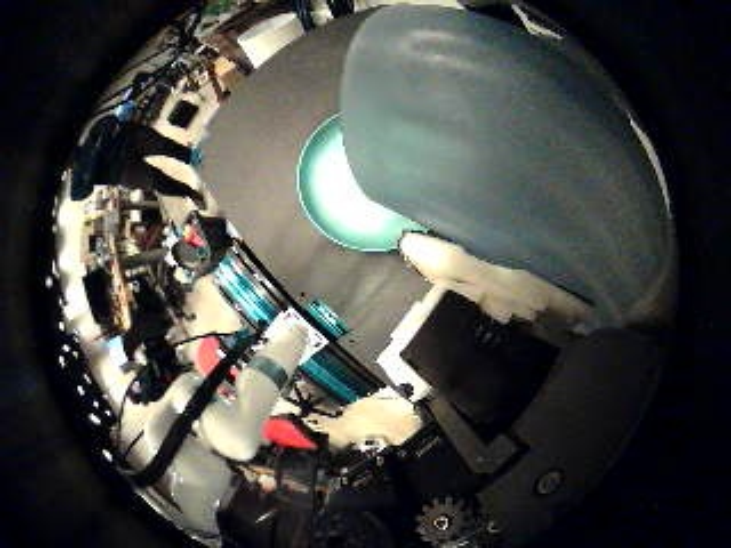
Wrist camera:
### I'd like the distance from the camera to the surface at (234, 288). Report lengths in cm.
46.1

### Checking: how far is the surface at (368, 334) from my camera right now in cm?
33.5

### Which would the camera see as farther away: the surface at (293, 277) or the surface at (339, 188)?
surface at (293, 277)

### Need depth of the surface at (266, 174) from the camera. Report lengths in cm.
30.3

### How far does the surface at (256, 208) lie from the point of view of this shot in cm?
32.0

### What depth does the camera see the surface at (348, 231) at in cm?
28.7

